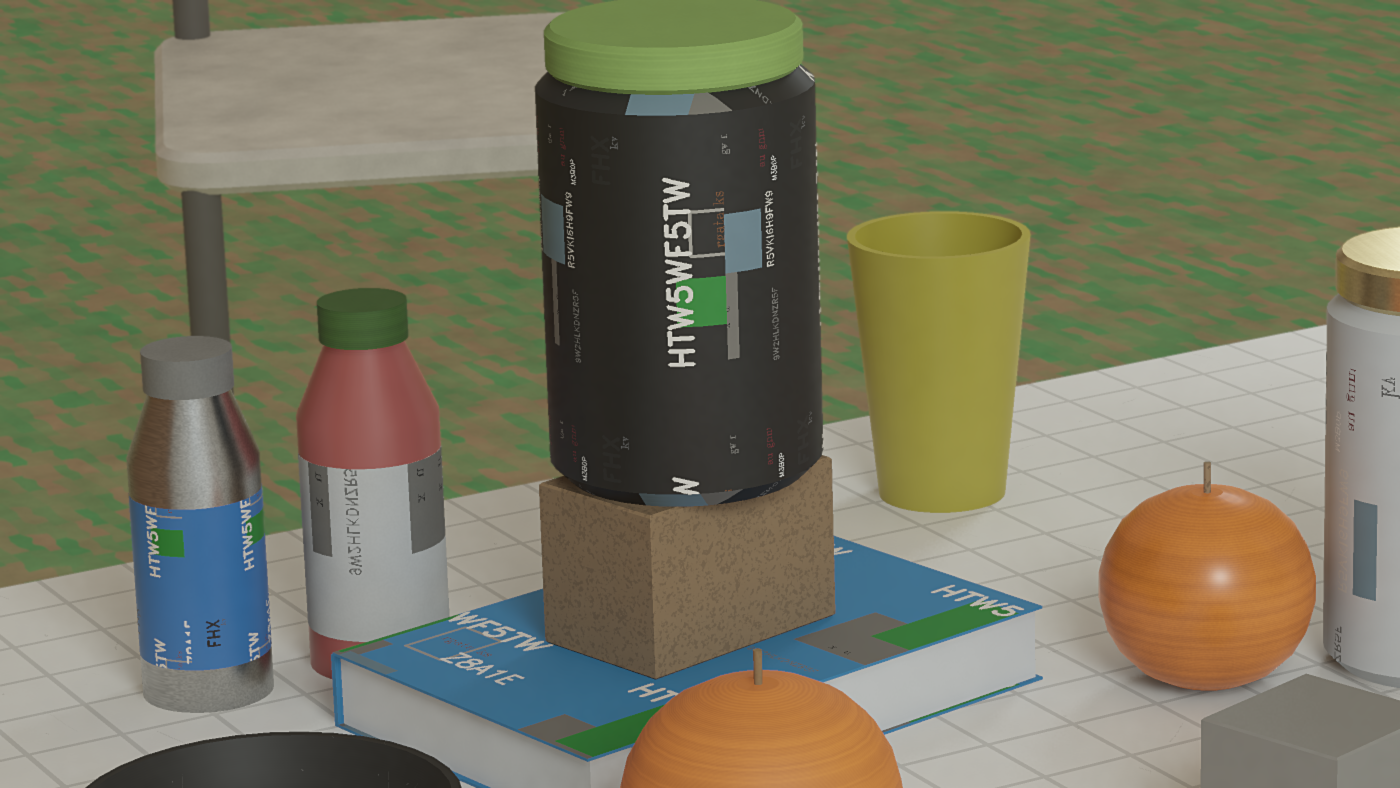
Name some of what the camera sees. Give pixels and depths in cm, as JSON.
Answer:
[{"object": "box", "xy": [684, 573], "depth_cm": 140.0}, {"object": "bottle", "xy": [198, 534], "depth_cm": 144.0}]

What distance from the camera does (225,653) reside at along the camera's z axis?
1454 millimetres

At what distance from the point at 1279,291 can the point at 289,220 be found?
108.5cm

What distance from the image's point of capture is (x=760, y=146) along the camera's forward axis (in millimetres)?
1361

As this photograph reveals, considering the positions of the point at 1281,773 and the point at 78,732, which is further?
the point at 78,732

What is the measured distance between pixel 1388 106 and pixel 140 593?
3.771 metres

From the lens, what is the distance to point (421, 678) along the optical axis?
4.622ft

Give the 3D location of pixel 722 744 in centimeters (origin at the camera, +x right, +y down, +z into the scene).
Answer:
(0.6, 9.8, 123.3)

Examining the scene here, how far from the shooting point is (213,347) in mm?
1445

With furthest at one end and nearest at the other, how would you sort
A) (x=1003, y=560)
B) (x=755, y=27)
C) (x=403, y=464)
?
1. (x=1003, y=560)
2. (x=403, y=464)
3. (x=755, y=27)

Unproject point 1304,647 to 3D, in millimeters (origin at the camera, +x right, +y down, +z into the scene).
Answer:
(204, 86, 1486)

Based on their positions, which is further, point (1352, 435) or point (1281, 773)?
point (1352, 435)

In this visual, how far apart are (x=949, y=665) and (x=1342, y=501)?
0.139 meters

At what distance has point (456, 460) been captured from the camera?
3897 mm

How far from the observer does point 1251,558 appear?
141.8cm

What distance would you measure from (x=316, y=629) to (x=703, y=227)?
22.3 centimetres

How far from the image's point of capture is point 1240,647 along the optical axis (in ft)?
4.660

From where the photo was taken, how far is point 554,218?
1.382 m
